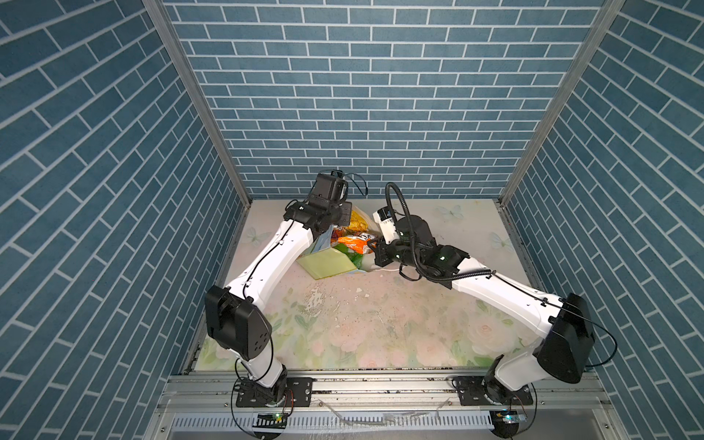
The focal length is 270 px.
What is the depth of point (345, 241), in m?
0.764
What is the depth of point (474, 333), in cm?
86.3
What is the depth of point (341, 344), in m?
0.837
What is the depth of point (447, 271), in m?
0.547
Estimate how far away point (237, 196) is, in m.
1.226
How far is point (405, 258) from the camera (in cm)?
64.5
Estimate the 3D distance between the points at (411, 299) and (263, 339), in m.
0.564
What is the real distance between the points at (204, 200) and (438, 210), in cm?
93.8
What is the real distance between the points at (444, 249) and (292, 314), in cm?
57.6
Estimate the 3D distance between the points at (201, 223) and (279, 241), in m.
0.590
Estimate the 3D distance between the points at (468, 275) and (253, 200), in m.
1.080
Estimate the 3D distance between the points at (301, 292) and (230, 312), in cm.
46.6
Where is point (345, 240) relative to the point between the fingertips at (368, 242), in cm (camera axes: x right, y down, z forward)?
-6.4, -0.8, -1.7
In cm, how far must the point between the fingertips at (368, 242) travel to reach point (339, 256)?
9.0
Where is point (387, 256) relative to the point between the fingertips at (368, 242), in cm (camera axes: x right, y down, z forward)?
4.9, 3.0, -8.4
